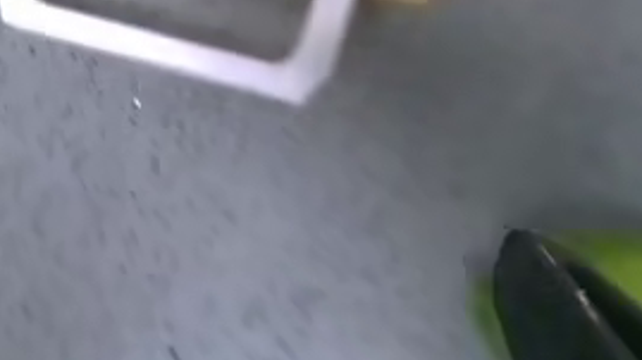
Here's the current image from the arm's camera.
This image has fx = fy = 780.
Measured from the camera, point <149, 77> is 36 cm away.
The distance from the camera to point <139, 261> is 35 cm.
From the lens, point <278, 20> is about 36 cm away.
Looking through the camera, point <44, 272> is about 35 cm away.
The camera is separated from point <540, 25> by 36 cm.
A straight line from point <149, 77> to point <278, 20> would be 6 cm long.
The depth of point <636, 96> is 36 cm.
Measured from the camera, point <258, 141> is 36 cm away.
